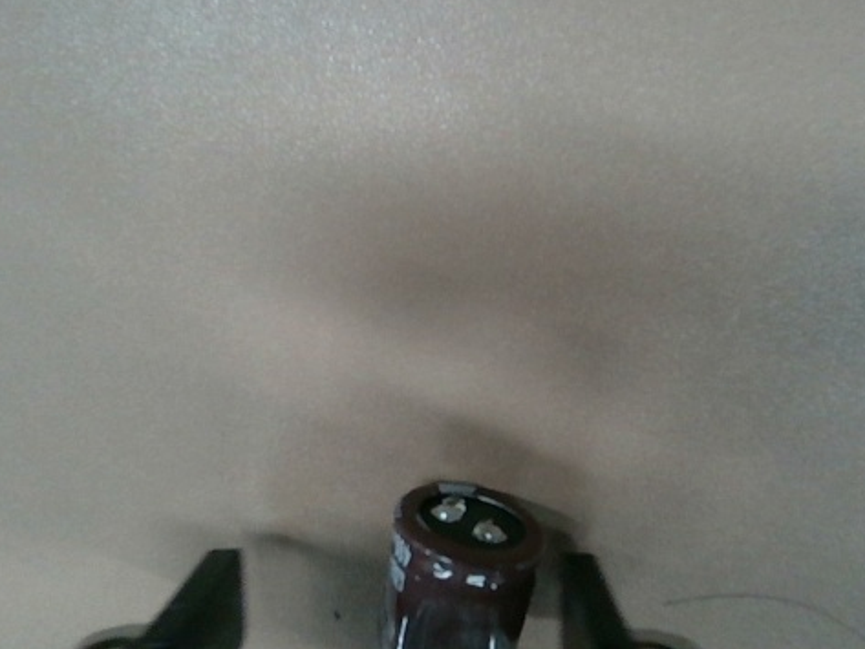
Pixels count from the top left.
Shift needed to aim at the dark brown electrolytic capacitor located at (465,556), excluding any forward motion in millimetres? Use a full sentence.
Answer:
In the wrist camera view, aligning the jaws with the dark brown electrolytic capacitor takes a move of 14 mm to the right and 26 mm up.
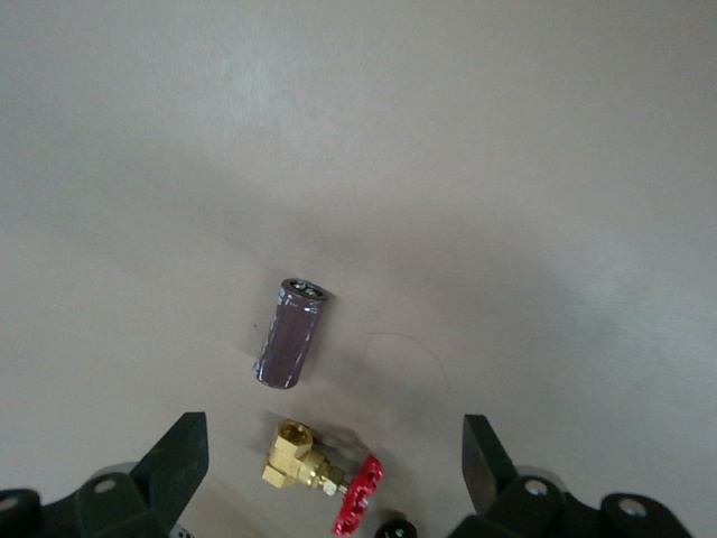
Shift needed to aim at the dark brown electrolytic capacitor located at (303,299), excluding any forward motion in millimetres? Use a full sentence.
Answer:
In the wrist camera view, aligning the jaws with the dark brown electrolytic capacitor takes a move of 24 mm to the left and 40 mm up.
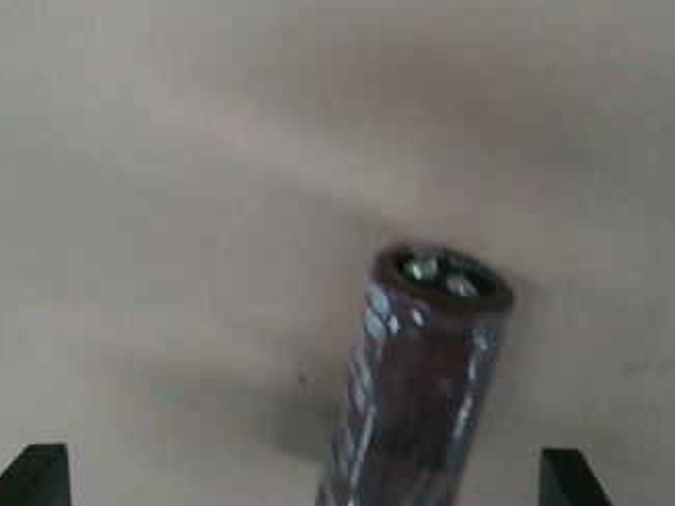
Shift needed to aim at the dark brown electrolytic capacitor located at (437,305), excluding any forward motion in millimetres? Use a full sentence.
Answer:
In the wrist camera view, aligning the jaws with the dark brown electrolytic capacitor takes a move of 26 mm to the right and 41 mm up.
